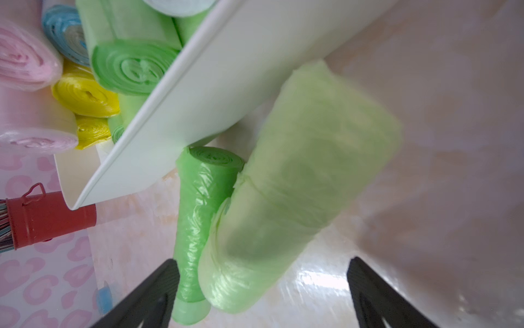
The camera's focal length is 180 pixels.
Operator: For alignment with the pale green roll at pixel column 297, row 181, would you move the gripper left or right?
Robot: Right.
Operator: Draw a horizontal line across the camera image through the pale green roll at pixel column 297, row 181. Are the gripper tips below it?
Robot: Yes.
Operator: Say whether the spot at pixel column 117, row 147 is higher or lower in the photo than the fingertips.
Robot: Higher.
